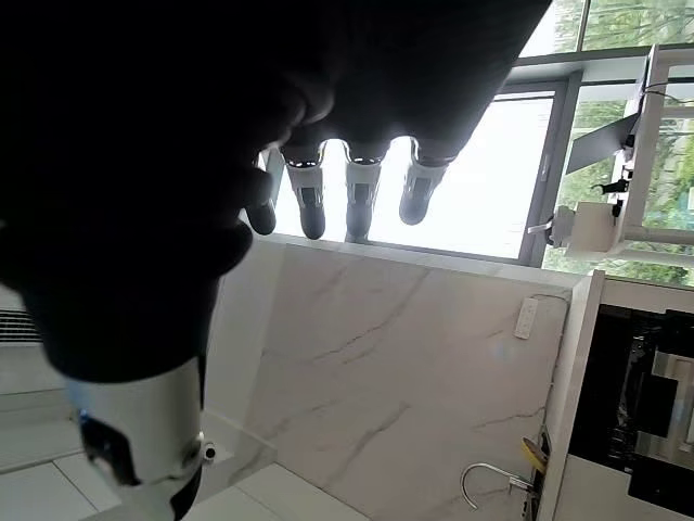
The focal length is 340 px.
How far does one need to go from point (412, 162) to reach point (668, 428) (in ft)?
3.933

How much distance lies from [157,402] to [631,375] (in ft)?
4.691

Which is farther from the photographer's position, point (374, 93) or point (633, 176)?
point (633, 176)

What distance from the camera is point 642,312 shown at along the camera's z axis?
105.9 centimetres

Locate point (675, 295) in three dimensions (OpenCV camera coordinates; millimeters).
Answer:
(1060, 48, 1037)

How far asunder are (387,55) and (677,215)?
168.7 centimetres

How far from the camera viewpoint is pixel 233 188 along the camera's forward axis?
0.198ft

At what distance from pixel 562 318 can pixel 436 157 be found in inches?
70.85

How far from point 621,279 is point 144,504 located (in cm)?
141.9

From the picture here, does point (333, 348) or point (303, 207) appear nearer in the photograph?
point (303, 207)

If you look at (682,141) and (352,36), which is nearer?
(352,36)

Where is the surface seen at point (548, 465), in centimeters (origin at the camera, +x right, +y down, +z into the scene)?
(74.8, 63.5, 117.2)

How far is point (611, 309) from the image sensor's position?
3.611 ft

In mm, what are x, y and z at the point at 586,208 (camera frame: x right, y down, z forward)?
(953, -264, 1270)

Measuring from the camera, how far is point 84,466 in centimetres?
169.0

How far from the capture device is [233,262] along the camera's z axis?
0.064 m

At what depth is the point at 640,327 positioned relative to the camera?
1064mm

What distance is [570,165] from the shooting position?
51.55 inches

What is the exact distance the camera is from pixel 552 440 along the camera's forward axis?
1.219m

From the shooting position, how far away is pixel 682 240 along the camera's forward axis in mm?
1028

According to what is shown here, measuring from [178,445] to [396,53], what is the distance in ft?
0.272

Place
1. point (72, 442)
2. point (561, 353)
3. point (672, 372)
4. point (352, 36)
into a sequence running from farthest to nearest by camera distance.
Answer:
point (72, 442) → point (561, 353) → point (672, 372) → point (352, 36)

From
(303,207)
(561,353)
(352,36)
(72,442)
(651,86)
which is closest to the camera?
(352,36)
